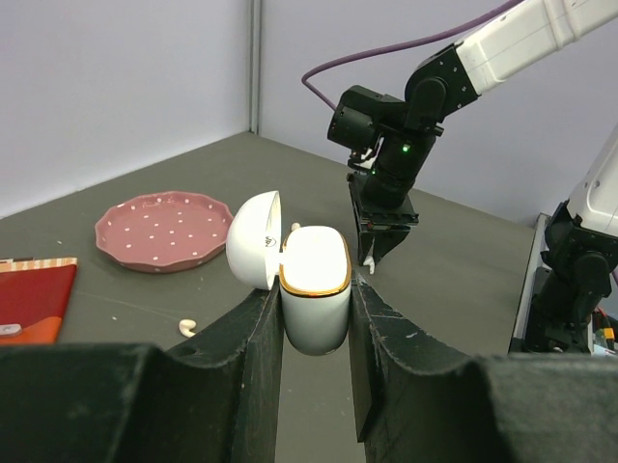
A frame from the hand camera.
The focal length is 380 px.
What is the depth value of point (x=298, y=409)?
Around 363 mm.
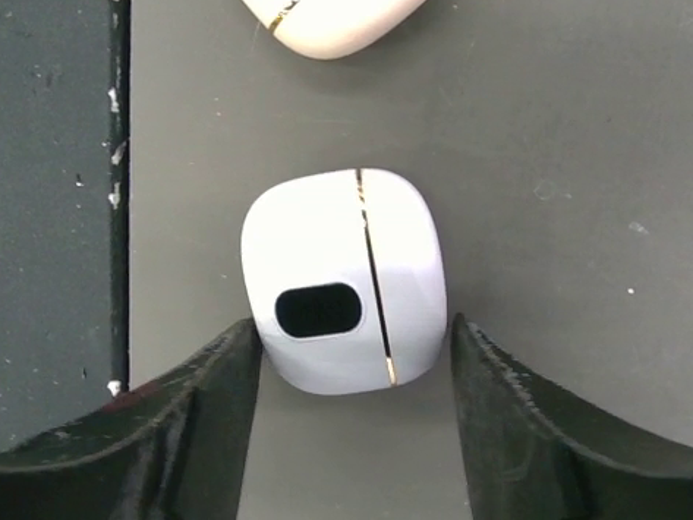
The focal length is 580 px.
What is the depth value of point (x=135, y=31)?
Around 131 mm.
